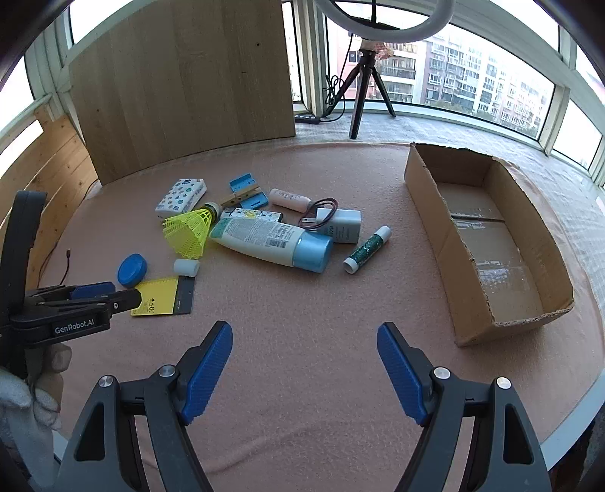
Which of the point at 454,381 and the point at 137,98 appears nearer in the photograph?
the point at 454,381

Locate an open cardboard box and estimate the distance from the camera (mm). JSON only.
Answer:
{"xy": [487, 242], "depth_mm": 237}

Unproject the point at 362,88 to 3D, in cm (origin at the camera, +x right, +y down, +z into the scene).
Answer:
(11.2, -33.3, 34.4)

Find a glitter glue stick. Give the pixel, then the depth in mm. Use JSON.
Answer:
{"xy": [366, 249], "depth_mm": 233}

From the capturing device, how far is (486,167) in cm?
26.8

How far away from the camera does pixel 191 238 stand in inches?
9.45

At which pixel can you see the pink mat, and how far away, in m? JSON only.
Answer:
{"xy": [302, 302], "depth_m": 0.223}

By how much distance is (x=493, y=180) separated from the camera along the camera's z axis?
0.870 feet

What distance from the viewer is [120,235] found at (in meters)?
0.310

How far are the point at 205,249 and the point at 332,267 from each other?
0.156 metres

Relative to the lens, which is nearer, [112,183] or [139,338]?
[139,338]

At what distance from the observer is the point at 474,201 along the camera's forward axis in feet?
0.907

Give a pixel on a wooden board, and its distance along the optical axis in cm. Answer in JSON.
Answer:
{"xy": [181, 87], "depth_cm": 31.6}

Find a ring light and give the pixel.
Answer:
[362, 94]

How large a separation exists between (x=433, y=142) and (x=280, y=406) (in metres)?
0.532

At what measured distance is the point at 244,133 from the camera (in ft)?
1.333

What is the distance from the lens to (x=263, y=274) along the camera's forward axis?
0.801ft

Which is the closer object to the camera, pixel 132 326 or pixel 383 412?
pixel 383 412

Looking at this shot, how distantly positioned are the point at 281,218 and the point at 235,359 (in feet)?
0.558

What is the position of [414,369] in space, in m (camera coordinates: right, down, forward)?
(0.040, 0.039, 0.071)

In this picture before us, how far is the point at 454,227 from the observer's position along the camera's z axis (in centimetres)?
18.1

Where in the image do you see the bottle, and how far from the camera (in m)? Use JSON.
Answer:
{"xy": [272, 240], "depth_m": 0.233}

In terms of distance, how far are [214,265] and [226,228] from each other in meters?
0.045
